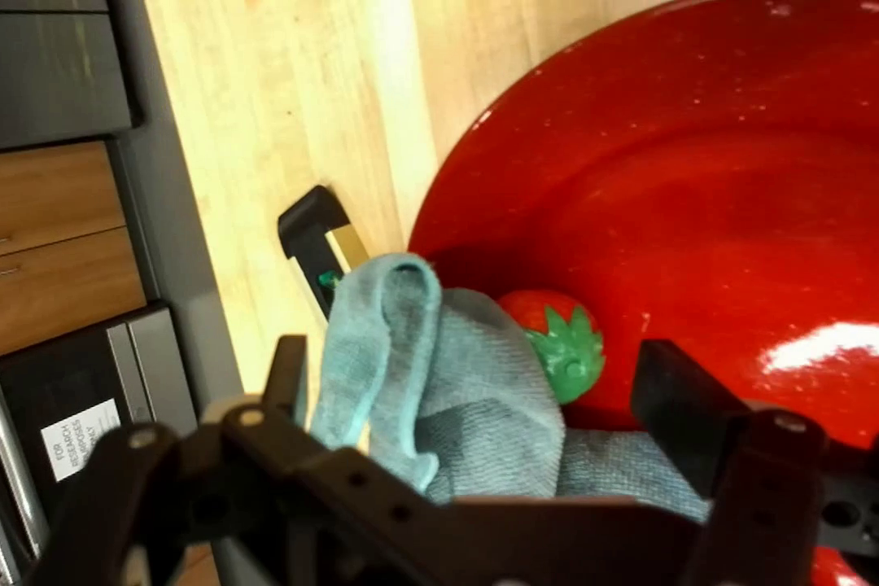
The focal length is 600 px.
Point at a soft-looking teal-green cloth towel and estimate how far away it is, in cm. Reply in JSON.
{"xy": [431, 371], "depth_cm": 19.3}
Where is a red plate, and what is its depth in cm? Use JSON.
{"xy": [656, 188], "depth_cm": 20.5}
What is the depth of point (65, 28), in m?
2.04
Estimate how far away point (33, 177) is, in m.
2.13
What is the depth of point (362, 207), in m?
0.30
